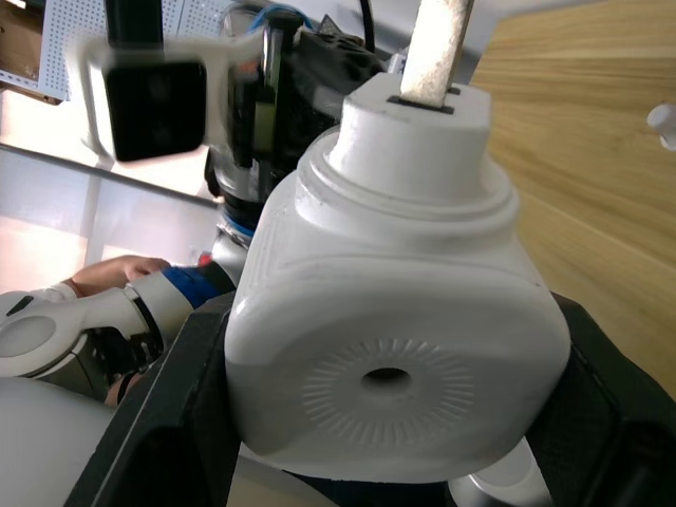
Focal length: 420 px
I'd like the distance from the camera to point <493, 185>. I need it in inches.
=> 3 in
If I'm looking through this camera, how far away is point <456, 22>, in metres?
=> 0.06 m
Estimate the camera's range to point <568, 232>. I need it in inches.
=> 15 in
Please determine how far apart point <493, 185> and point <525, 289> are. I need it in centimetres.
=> 2 cm
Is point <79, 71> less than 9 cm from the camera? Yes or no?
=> no
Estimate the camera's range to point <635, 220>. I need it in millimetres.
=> 321 mm
